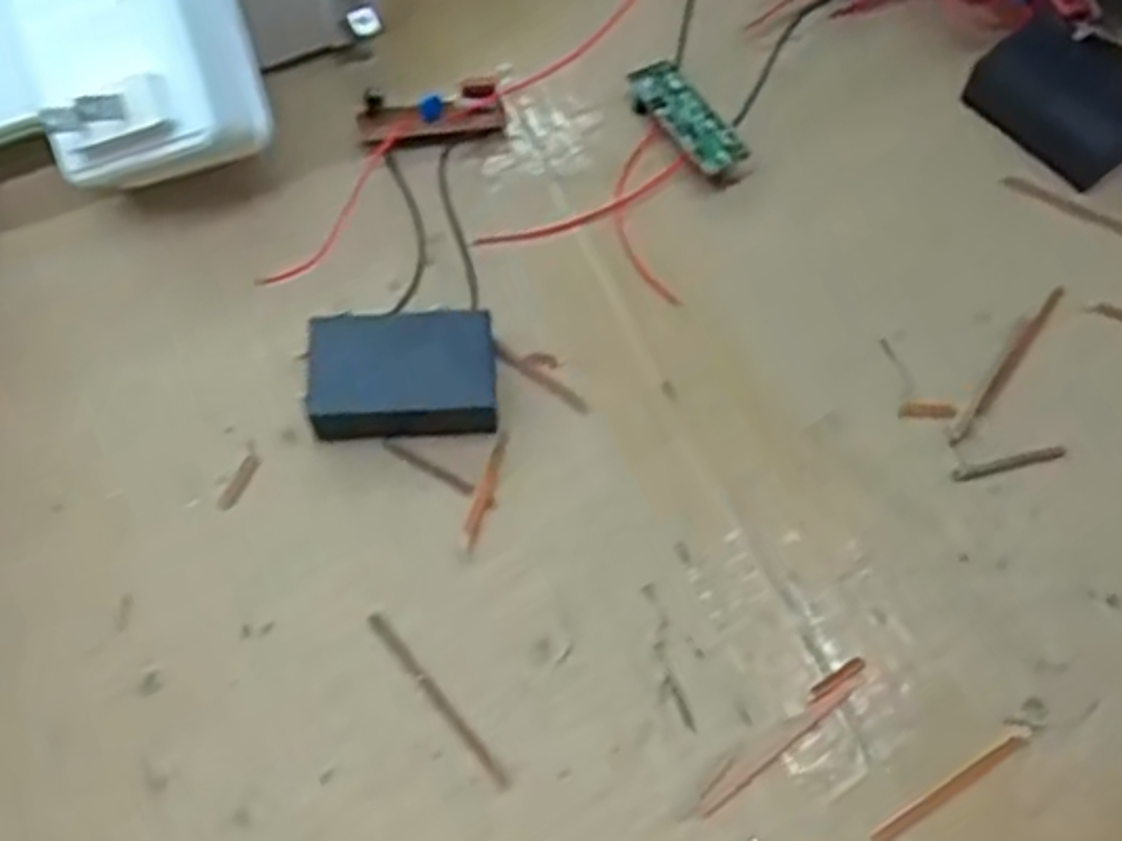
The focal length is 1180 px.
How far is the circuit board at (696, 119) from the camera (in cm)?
35.2
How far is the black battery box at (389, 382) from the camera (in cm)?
31.2
